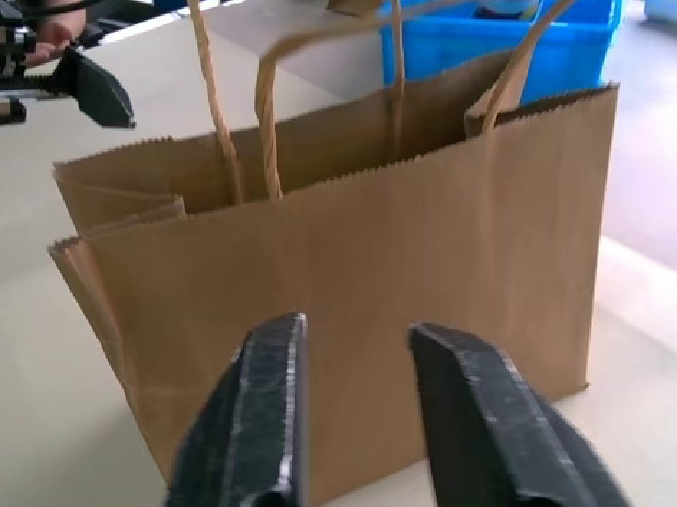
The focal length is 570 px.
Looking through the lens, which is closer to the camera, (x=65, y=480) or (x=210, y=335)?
(x=210, y=335)

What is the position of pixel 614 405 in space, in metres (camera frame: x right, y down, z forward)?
(0.135, 0.075, 0.279)

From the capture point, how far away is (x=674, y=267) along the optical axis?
35.5 cm

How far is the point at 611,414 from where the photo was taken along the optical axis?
0.904 ft

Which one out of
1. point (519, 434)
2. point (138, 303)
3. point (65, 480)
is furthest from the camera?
point (65, 480)

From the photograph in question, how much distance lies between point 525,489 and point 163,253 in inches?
5.50

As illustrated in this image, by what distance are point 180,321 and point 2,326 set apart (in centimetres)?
24.0

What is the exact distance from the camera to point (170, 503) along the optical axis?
0.186ft

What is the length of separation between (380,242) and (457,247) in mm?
34

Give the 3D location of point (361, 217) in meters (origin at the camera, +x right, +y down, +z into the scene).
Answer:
(0.008, -0.012, 0.196)

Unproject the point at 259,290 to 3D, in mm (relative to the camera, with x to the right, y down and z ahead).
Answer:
(-27, 13, 193)

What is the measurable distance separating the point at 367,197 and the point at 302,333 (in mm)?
113

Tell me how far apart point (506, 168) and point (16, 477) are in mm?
276

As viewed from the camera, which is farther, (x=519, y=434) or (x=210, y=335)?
(x=210, y=335)

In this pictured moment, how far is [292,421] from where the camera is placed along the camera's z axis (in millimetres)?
65

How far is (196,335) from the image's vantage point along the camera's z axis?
19.2 centimetres

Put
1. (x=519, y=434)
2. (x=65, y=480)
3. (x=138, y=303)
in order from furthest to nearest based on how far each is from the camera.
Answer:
(x=65, y=480), (x=138, y=303), (x=519, y=434)

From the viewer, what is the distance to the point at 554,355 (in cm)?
26.7

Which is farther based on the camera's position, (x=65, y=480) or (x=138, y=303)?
(x=65, y=480)

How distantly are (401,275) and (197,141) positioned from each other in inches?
3.65

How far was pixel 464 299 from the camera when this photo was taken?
23.0 centimetres

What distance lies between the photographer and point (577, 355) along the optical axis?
27.4 centimetres

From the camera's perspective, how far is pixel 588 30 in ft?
1.453
